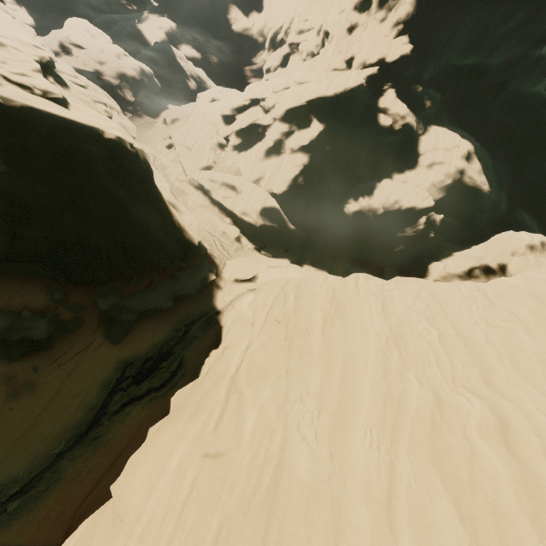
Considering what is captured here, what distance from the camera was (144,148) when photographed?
3819 cm

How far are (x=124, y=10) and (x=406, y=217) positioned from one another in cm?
6697

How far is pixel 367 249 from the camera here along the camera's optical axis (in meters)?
33.6

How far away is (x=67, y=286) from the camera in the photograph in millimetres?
17172

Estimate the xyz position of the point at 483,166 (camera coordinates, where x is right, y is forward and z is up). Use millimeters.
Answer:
(24397, 31672, 12322)

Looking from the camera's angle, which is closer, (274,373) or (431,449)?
(431,449)

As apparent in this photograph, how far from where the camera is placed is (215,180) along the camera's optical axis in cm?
3284

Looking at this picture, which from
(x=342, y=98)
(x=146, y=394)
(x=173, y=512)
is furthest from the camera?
(x=342, y=98)

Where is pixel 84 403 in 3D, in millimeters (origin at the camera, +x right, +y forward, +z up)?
(-10507, 15180, -7282)

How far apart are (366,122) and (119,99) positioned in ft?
127

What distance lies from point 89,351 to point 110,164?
1129 cm

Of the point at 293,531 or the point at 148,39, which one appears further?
the point at 148,39

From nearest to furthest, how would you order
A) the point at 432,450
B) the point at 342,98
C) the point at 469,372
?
the point at 432,450 < the point at 469,372 < the point at 342,98

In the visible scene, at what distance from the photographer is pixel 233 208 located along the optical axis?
104ft

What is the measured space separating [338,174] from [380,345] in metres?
25.0

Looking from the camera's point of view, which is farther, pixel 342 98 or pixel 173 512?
pixel 342 98

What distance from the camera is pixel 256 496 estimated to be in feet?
24.0

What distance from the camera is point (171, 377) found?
1761 centimetres

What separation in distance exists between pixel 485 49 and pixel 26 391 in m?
55.0

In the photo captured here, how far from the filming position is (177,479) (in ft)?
26.5

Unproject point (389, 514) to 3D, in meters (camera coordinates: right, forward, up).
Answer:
(2.89, 6.77, -5.98)

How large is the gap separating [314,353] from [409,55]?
3570 centimetres

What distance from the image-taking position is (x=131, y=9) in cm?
5344
